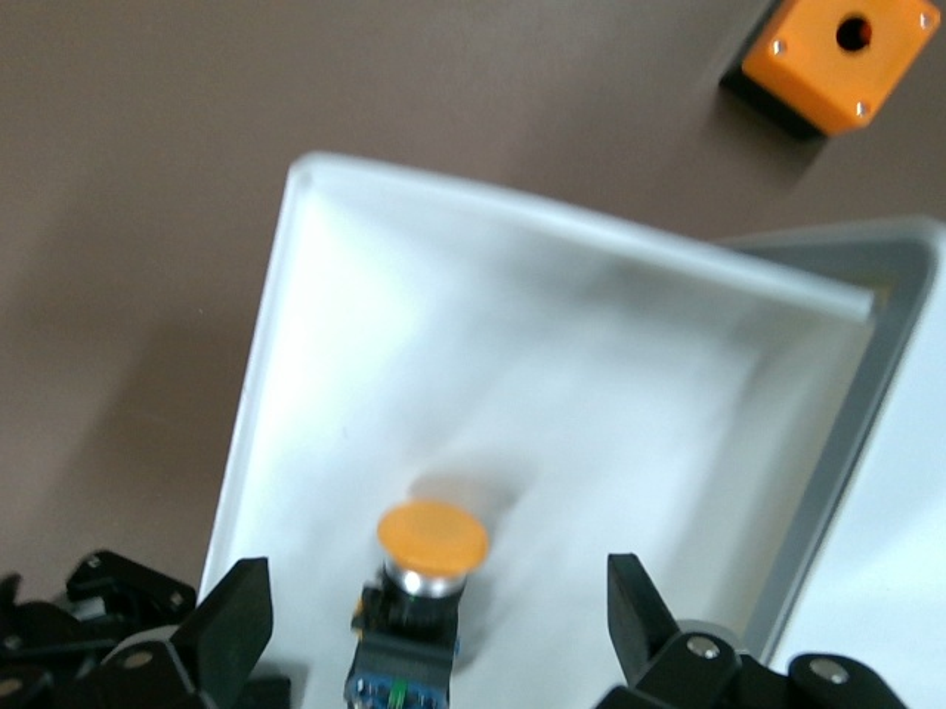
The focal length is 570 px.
1. Quick check: width of the button at (426, 554)? Reply in plain English.
I'd say 3.0 cm.
2. how long is the button at (426, 554)
Reply in plain English.
I'd say 4.2 cm.
3. What depth would a depth sensor at the camera report for the button at (426, 554)? Reply in plain English.
The depth is 20.6 cm.
